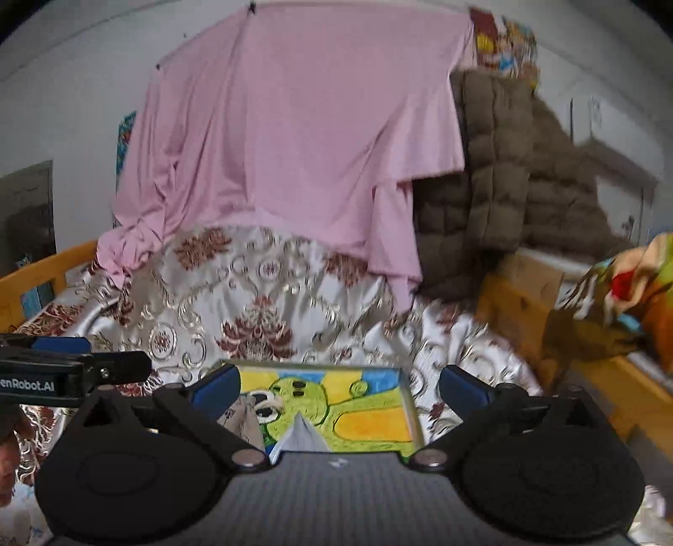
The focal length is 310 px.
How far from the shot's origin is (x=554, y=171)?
634 mm

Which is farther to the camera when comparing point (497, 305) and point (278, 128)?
point (278, 128)

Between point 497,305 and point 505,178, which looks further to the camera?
point 497,305

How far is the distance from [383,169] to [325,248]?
0.26 metres

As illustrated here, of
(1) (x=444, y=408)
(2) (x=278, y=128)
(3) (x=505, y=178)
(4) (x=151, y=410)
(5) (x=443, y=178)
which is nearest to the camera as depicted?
(4) (x=151, y=410)

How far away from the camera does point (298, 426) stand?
1.315ft

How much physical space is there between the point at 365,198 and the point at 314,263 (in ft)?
1.28

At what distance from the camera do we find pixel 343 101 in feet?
3.14

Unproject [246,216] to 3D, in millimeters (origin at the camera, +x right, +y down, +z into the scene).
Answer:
(-263, -215, 839)

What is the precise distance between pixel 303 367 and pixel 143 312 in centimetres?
37.6

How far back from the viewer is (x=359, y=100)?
0.96m

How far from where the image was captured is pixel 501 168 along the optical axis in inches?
22.60

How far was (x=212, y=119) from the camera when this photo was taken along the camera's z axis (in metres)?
0.95

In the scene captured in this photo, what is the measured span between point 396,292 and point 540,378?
0.41 m

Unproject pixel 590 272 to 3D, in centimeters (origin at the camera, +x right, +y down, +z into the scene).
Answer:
(41.8, -3.4, 39.7)

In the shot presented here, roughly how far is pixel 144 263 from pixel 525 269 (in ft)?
3.18

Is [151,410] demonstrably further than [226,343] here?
No

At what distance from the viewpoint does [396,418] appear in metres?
0.47

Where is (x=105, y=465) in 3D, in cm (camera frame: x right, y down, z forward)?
(-4.7, 3.5, 4.2)

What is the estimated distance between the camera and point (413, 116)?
74.9cm

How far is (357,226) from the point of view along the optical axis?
1019mm

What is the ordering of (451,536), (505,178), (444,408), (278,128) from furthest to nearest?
(278,128), (505,178), (444,408), (451,536)

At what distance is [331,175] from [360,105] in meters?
0.28
